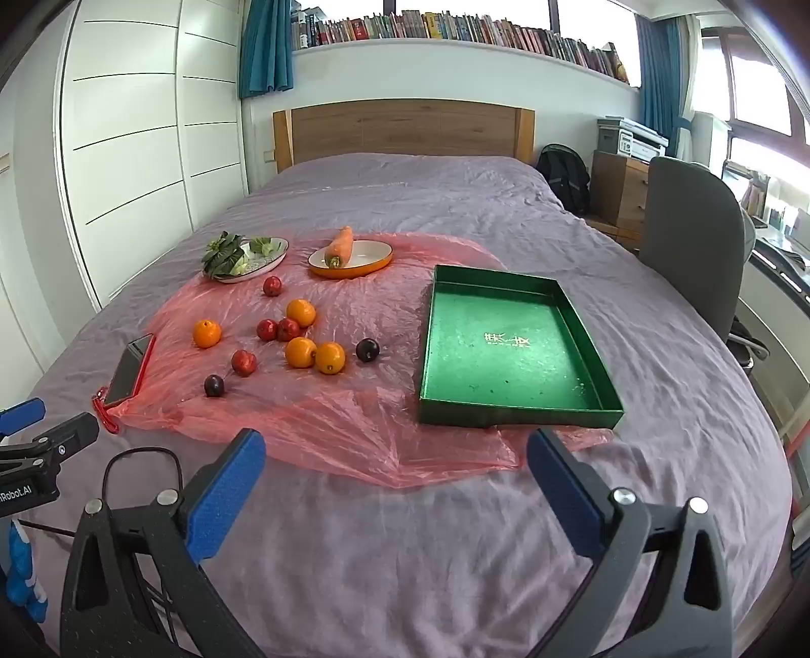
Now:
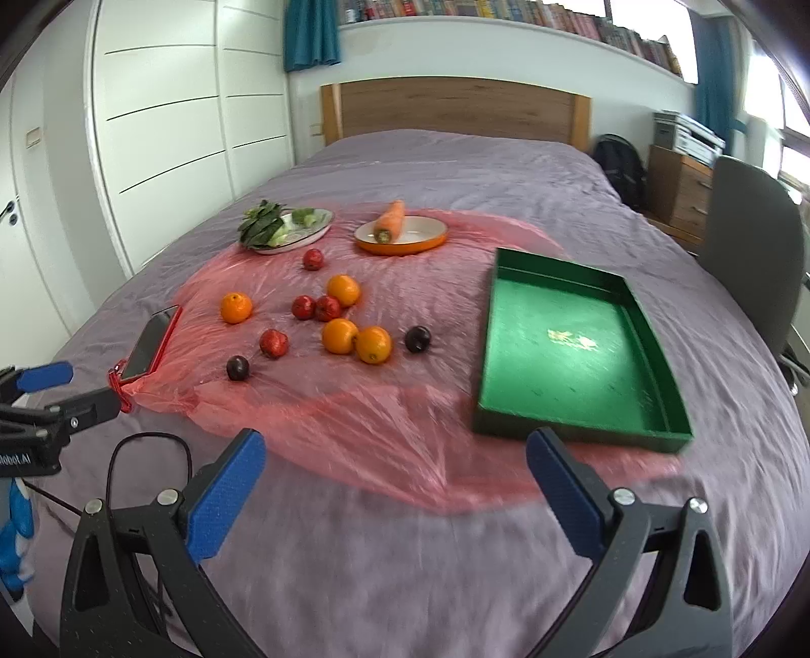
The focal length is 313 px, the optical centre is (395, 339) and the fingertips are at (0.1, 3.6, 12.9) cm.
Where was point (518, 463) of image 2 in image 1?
[460, 444]
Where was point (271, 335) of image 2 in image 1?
[241, 355]
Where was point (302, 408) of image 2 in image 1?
[275, 414]
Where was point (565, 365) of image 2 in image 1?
[499, 362]
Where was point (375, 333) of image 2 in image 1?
[331, 348]
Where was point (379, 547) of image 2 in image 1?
[349, 522]
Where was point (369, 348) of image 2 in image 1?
[327, 361]
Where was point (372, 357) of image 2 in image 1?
[329, 368]
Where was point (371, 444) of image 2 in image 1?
[335, 438]
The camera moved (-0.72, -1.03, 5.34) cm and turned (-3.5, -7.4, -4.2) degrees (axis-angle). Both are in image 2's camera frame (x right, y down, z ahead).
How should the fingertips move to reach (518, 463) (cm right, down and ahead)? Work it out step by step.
In image 1: (460, 444)
Lens distortion: too large to triangulate
Estimated depth ≈ 21.5 cm
Right of the camera ≈ 9.5 cm
Down from the camera ≈ 9.6 cm
Offset = (right, down, depth) - fingertips = (9.5, 9.6, 21.5) - (0.1, 3.6, 12.9) = (9.4, 6.0, 8.6) cm
Between the fingers? no
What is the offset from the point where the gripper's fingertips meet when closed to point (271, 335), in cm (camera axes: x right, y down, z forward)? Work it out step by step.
In image 1: (241, 355)
Lens distortion: too large to triangulate
Estimated depth ≈ 33.1 cm
Right of the camera ≈ -13.9 cm
Down from the camera ≈ -0.4 cm
Offset = (right, down, depth) - fingertips = (-13.9, -0.4, 33.1) - (0.1, 3.6, 12.9) = (-14.0, -4.0, 20.2) cm
Between the fingers? no
